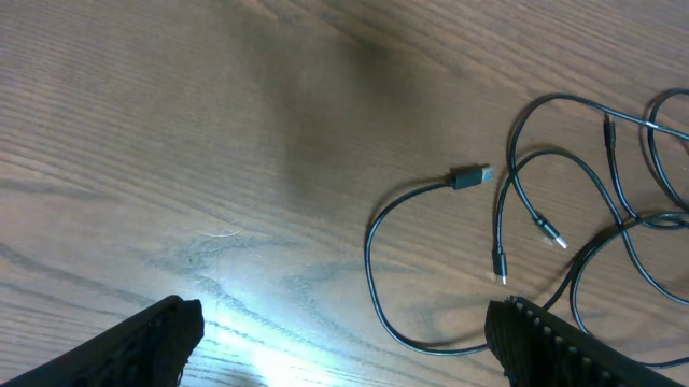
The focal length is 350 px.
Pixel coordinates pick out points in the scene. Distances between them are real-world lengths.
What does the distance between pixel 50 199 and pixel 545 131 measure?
1.404 feet

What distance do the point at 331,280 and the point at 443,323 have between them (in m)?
0.107

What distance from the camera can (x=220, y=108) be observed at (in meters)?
0.288

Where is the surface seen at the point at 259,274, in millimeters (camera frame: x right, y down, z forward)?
(-71, 66, 285)

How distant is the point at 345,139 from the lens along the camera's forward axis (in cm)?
30.3

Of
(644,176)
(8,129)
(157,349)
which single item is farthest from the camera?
(644,176)

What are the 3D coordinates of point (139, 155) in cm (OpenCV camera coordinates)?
(-16.5, -3.1, 27.6)

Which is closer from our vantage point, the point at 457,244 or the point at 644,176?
the point at 457,244

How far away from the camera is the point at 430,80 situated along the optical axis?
12.56 inches

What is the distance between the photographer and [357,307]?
0.296 metres

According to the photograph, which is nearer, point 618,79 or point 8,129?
point 8,129

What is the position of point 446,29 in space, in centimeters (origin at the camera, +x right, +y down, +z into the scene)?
(9.2, -15.4, 32.5)

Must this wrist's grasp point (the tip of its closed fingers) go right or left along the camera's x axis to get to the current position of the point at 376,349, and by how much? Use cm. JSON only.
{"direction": "right", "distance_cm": 2.5}

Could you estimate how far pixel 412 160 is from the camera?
12.26 inches

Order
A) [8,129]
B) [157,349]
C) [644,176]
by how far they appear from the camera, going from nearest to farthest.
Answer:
[157,349] < [8,129] < [644,176]

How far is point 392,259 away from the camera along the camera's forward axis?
0.303m

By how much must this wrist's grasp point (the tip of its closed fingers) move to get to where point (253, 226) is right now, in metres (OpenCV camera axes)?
(-0.076, -0.007, 0.191)

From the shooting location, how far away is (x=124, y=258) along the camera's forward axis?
269 millimetres

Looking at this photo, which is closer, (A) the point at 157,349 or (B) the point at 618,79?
(A) the point at 157,349

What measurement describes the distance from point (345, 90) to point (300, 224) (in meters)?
0.122

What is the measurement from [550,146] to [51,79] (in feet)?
1.422

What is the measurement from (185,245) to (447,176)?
0.752ft

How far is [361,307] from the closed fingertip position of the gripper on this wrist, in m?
0.211

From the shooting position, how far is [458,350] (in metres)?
0.306

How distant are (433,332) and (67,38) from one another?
0.385 m

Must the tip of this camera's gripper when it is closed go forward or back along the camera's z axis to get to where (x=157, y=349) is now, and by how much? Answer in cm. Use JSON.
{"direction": "back", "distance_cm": 1.7}

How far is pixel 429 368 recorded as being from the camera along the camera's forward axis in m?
0.302
